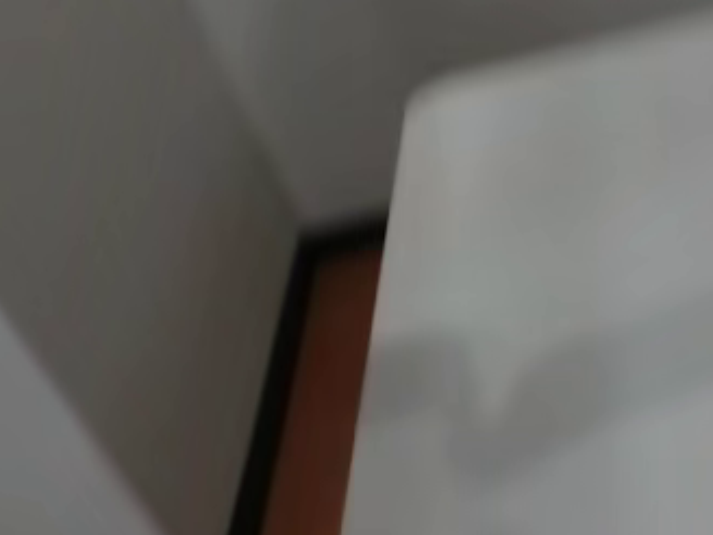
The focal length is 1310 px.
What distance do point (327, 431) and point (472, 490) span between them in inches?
50.11

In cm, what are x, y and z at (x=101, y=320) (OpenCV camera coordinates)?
(-26.9, 5.7, 142.8)

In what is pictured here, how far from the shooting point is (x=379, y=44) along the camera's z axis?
172.2 cm

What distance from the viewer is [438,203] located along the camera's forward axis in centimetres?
68.1

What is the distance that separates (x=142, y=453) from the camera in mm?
1461

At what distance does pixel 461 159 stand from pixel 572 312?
16.4 cm

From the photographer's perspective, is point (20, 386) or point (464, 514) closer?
point (464, 514)

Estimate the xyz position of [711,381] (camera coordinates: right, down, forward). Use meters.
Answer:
(0.138, 0.044, 0.503)

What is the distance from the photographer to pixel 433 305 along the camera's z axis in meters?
0.61

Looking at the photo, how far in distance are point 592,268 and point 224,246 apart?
1188 mm

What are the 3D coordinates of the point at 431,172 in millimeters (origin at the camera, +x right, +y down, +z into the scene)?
(40, -51, 708)

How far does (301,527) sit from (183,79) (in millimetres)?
585

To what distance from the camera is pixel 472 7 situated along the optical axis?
5.304 feet

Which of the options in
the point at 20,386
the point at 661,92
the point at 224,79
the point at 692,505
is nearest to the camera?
the point at 692,505

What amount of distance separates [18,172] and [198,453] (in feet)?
1.40

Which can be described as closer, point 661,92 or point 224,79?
point 661,92

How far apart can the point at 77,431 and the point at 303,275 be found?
69.5 centimetres

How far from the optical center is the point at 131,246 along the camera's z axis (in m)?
1.51

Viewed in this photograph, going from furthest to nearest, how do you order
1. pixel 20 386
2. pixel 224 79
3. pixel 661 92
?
pixel 224 79, pixel 20 386, pixel 661 92

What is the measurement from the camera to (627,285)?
1.867 ft

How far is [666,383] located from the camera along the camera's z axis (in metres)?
0.51

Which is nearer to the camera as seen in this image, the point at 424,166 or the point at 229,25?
the point at 424,166

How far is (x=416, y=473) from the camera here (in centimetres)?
52.3
